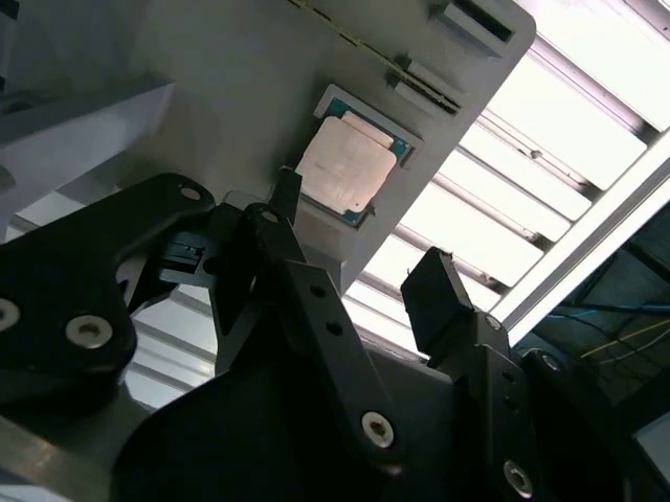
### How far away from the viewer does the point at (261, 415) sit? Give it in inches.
2.6 in.

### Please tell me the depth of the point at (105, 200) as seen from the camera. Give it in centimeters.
8.9 cm.

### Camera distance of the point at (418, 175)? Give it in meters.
0.231 m.

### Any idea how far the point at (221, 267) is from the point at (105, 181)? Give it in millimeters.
169 mm.

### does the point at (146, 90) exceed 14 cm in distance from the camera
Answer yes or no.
Yes.

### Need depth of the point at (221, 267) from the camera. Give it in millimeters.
108 mm.

